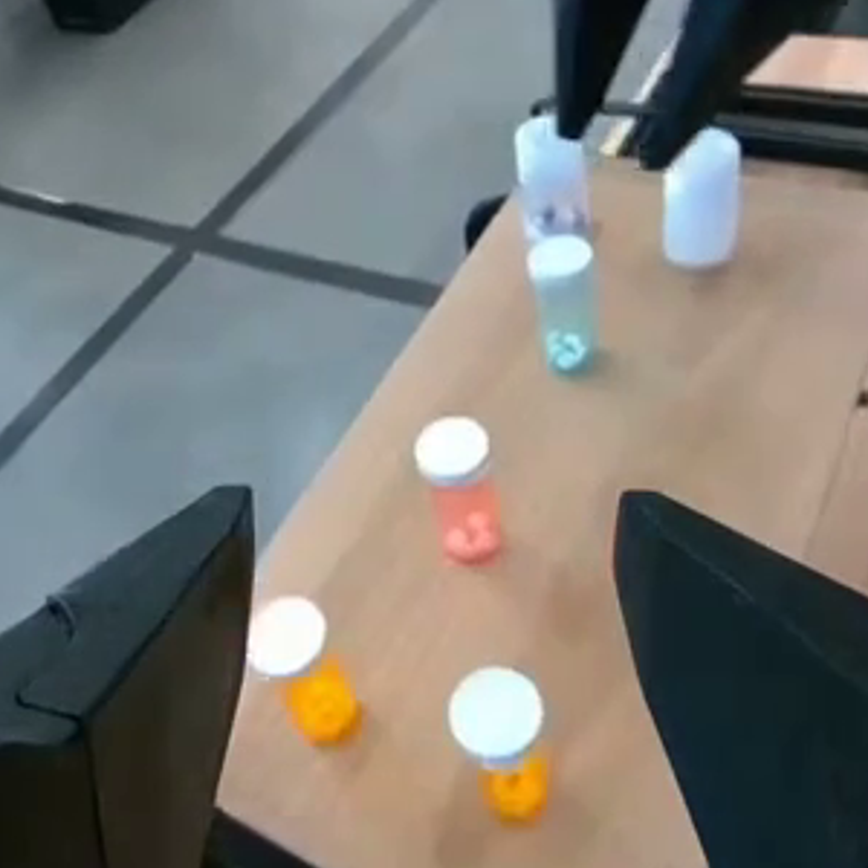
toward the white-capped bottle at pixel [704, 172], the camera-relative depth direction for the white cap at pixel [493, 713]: farther
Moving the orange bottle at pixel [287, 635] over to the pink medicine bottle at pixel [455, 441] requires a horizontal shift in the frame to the right.
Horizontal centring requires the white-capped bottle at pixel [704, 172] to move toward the left.
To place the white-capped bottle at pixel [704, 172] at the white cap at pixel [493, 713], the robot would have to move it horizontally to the left in the image.
